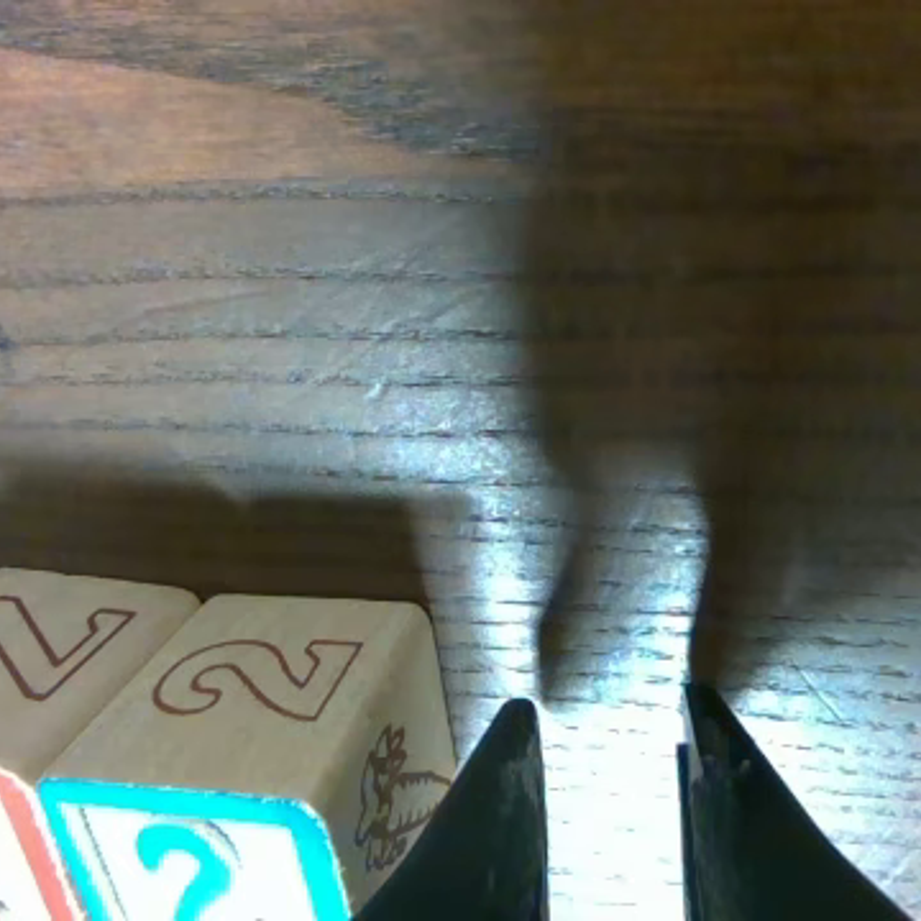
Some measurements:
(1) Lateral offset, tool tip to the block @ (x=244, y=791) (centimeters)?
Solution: 3.0 to the left
